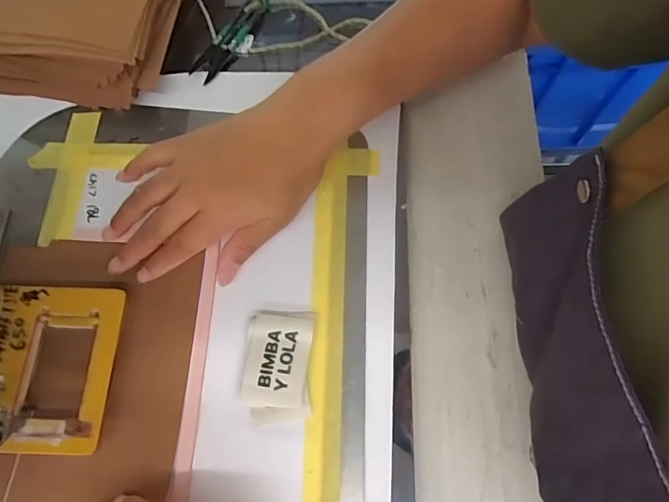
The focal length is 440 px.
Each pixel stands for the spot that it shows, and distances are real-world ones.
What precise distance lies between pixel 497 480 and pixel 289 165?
0.25 metres

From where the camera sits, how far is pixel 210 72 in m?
0.39

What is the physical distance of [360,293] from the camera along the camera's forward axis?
0.32 m

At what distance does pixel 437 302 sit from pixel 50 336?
0.27 meters

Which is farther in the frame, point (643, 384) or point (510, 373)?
point (510, 373)

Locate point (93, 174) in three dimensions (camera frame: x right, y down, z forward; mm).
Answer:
(-195, -61, 360)

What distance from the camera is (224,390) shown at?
300mm

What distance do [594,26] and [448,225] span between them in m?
0.16

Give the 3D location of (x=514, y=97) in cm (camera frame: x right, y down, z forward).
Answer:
(15.7, -13.3, 38.5)

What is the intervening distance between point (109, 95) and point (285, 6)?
17.8 cm

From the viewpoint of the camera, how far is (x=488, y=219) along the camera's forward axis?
350mm

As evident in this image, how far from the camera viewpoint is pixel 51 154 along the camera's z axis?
36.9 centimetres

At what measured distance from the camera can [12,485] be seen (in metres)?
0.28

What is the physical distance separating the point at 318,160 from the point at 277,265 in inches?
3.20

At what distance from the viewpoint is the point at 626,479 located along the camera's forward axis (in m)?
0.18

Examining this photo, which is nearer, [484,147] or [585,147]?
[484,147]

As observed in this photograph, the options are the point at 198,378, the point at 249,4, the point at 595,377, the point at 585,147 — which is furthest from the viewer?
the point at 585,147

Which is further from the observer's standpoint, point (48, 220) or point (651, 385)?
point (48, 220)

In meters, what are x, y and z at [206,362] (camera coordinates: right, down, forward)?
(-0.089, 0.078, 0.309)

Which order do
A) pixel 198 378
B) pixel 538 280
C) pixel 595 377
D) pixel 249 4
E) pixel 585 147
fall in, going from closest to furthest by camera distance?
pixel 595 377
pixel 538 280
pixel 198 378
pixel 249 4
pixel 585 147

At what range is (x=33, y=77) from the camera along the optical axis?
366 mm

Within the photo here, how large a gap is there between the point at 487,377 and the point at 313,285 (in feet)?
0.46

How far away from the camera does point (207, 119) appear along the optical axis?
0.38 m
